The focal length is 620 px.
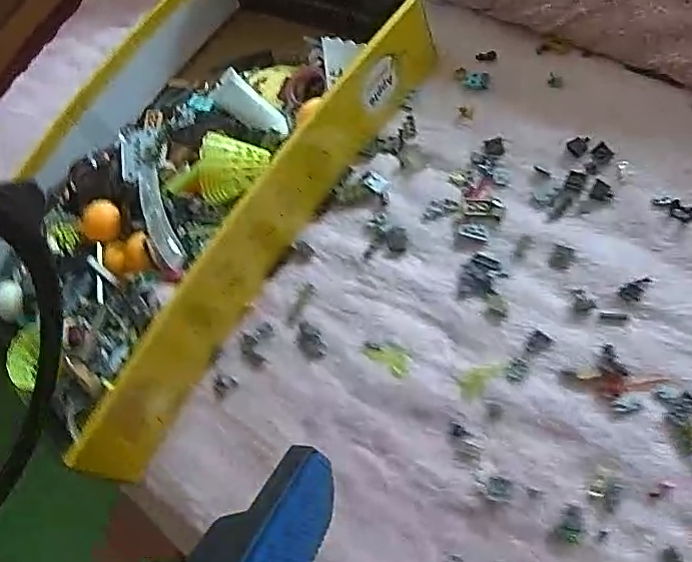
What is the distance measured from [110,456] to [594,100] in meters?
0.50

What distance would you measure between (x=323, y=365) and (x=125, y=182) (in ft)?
0.90

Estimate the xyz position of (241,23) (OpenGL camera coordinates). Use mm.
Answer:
(-142, 307, -701)

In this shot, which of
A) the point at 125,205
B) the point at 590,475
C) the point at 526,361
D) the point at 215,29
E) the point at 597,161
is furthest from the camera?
the point at 215,29

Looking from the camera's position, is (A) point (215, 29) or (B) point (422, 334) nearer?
(B) point (422, 334)

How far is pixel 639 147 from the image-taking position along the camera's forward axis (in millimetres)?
446

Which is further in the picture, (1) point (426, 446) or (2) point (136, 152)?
(2) point (136, 152)

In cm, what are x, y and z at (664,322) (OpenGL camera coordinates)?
(21.8, -2.9, -38.3)

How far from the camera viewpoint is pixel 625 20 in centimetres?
45.8

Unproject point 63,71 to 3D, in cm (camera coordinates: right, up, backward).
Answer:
(-44.2, 29.9, -81.7)

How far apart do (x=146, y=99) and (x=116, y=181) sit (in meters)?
0.16

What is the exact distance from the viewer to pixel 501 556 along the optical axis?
1.189ft

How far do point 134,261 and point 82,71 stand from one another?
0.46 metres

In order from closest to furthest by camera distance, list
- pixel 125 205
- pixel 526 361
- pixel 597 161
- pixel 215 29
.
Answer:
pixel 526 361, pixel 597 161, pixel 125 205, pixel 215 29

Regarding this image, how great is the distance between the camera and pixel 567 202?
451 millimetres

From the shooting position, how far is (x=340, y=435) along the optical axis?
1.438 ft

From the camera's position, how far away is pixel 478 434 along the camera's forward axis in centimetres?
40.1

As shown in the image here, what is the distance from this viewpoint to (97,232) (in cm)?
52.7

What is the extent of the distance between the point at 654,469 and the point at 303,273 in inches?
12.19

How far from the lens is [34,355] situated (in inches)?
20.19

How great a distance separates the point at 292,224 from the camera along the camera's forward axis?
0.52 metres

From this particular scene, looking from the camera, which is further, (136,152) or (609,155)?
(136,152)

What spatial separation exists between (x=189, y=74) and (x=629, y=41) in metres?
0.49
